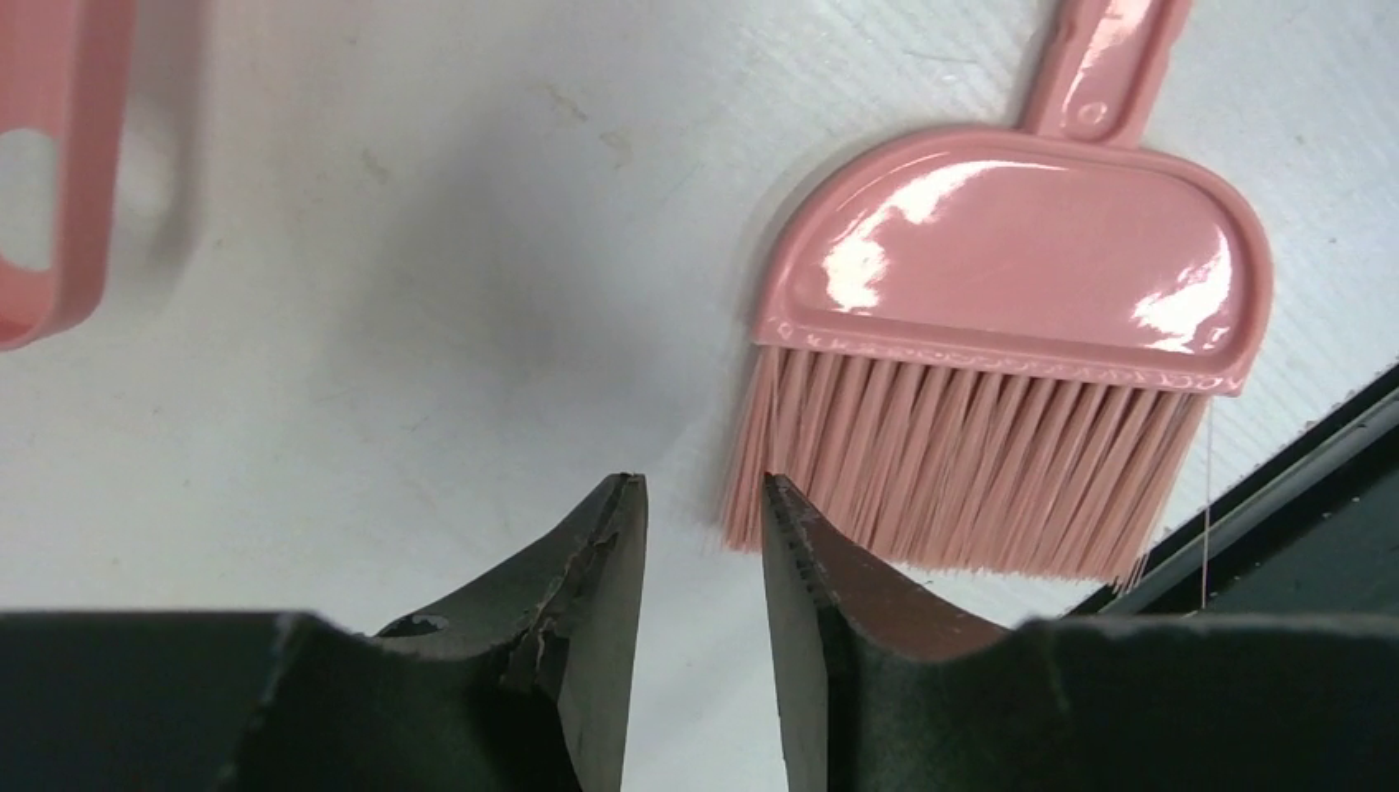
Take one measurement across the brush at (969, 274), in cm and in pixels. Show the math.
Real size ≈ 12.0 cm
Edge pixels: (773, 254), (1267, 306)
Size in pixels = √((1267 − 773)² + (306 − 254)²) = 497 px
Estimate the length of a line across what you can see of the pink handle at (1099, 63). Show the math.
Real size ≈ 2.5 cm
Edge pixels: (1049, 46), (1159, 83)
Size in pixels = √((1159 − 1049)² + (83 − 46)²) = 116 px
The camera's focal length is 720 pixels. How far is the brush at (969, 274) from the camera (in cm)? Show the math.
Distance from the camera = focal length × real size / size in pixels = 720 × 12.0 / 497 = 17.4 cm
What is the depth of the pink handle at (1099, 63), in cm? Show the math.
Distance from the camera = focal length × real size / size in pixels = 720 × 2.5 / 116 = 15.5 cm
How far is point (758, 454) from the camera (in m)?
0.19
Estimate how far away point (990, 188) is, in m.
0.16
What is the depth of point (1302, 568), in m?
0.22
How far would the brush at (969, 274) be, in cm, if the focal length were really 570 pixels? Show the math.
Distance from the camera = focal length × real size / size in pixels = 570 × 12.0 / 497 = 13.8 cm
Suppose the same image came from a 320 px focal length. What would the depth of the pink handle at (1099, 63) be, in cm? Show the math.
Distance from the camera = focal length × real size / size in pixels = 320 × 2.5 / 116 = 6.9 cm
